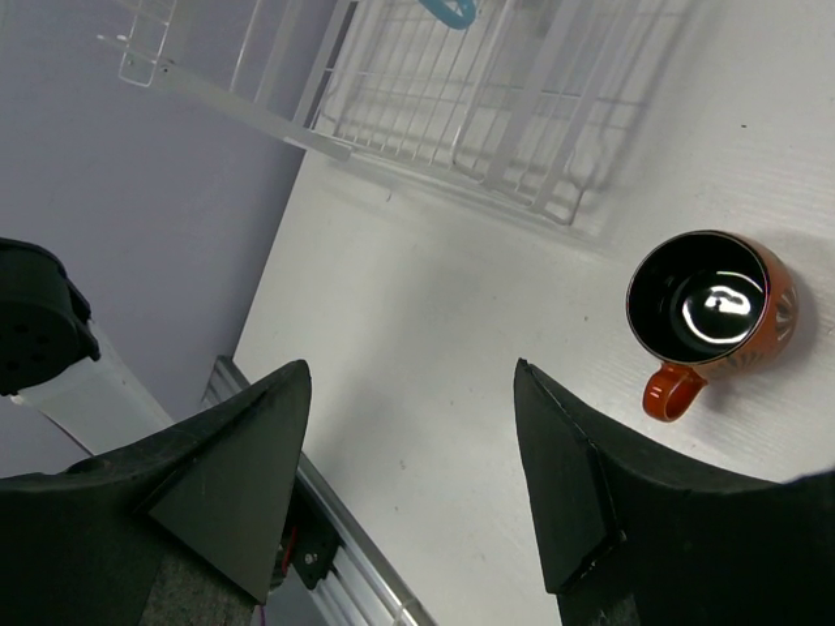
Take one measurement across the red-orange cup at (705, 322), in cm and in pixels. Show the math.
Real size ≈ 7.9 cm
Opposite edges: (658, 246), (737, 374)
Size in the image = √((737 - 658)² + (374 - 246)²) = 150 px
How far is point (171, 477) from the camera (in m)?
0.072
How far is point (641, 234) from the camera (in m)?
0.356
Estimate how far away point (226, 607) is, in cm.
9.0
